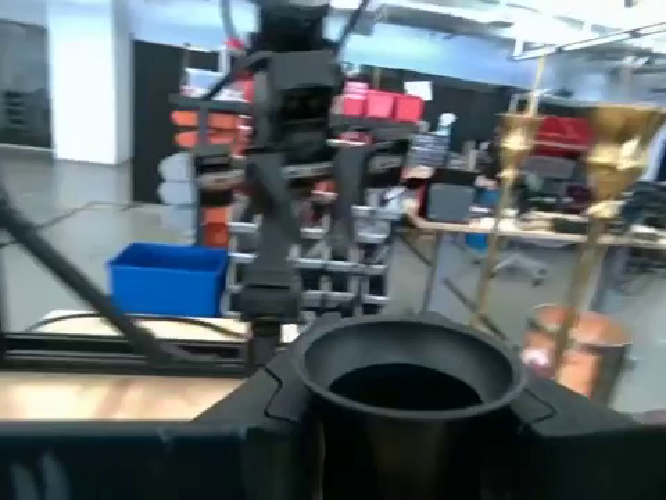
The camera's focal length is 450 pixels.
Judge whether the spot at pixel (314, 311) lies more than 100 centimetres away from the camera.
yes
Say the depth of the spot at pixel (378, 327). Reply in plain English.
Looks like 9 centimetres.
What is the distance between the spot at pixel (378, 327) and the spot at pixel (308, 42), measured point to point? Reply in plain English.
Roughly 34 centimetres in a straight line.
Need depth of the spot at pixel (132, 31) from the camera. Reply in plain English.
About 462 centimetres from the camera.
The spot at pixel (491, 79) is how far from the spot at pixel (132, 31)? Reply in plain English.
Roughly 377 centimetres.
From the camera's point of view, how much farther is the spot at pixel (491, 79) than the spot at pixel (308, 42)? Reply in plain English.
The spot at pixel (491, 79) sits 437 centimetres further back.
